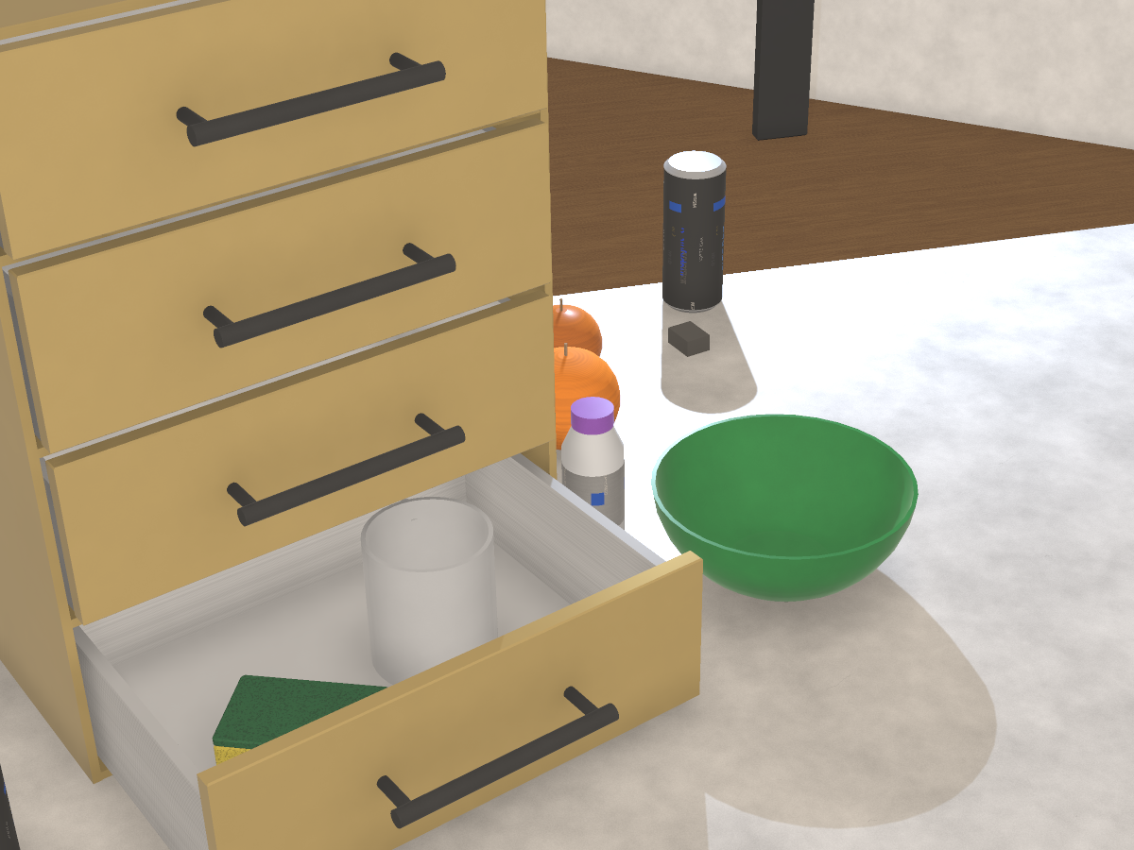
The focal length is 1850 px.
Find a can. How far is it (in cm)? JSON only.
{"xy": [694, 230], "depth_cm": 157.6}
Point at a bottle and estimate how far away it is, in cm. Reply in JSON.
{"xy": [595, 458], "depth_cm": 127.8}
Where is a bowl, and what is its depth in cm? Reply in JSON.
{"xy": [783, 503], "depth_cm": 133.9}
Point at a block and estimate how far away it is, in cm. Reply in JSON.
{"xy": [689, 338], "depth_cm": 155.2}
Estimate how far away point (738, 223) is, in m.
3.65
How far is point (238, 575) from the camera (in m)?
1.23
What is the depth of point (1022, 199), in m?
3.73
